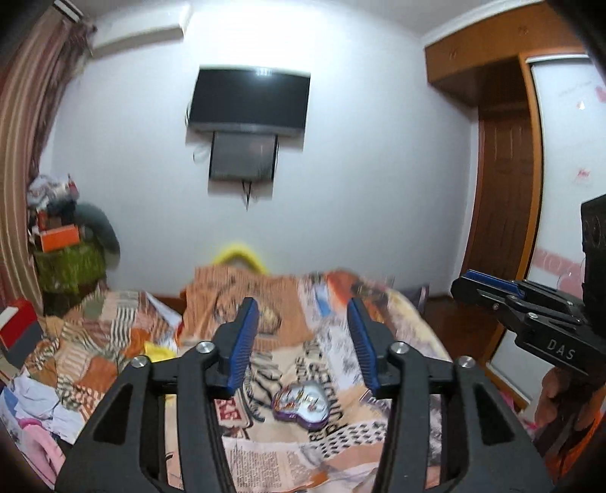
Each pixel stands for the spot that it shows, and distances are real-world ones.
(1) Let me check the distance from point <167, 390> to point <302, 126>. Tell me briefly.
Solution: Best guess: 148.5 centimetres.
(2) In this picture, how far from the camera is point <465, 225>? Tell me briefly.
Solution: The camera is 190.1 centimetres from point <465, 225>.
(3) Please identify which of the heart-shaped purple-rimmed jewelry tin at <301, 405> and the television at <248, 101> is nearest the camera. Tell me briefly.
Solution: Closer: the heart-shaped purple-rimmed jewelry tin
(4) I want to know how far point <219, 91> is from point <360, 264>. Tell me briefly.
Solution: The distance is about 157.5 centimetres.
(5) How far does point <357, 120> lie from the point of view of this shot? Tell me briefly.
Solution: Close to 144.8 centimetres.
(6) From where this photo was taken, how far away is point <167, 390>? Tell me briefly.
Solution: Roughly 6.6 centimetres.
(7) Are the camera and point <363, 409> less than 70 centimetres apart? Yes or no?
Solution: Yes
